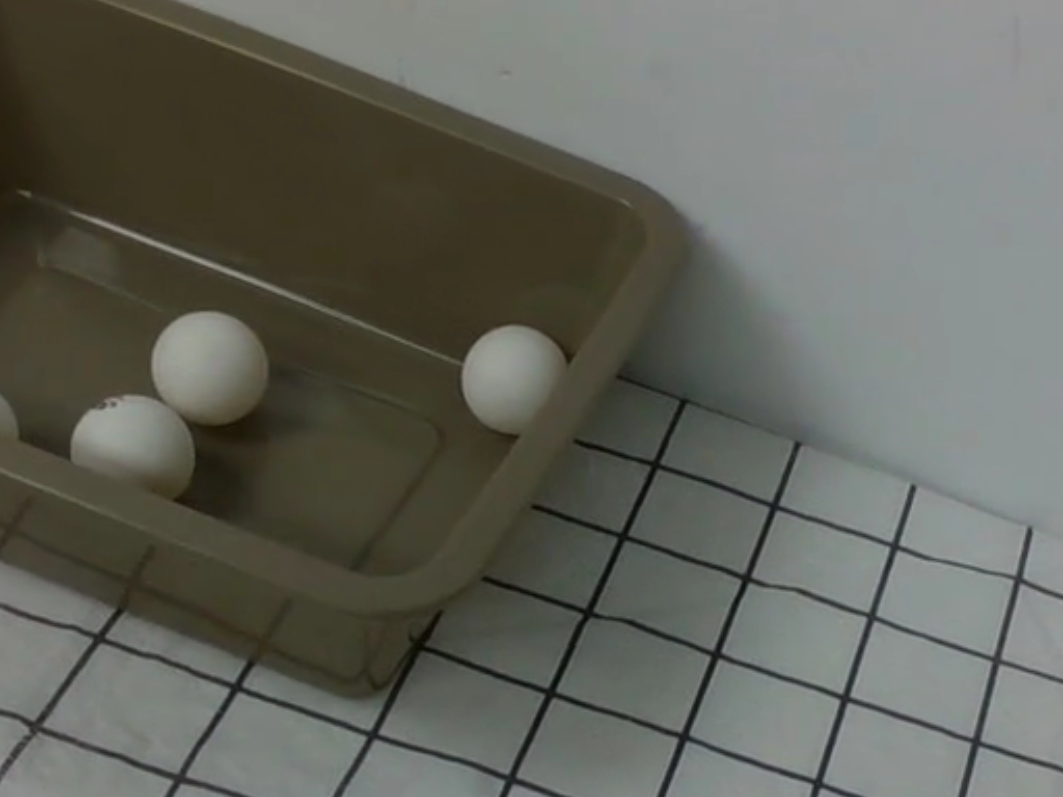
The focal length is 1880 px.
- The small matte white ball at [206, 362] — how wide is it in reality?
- 40 millimeters
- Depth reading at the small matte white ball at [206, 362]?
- 659 millimeters
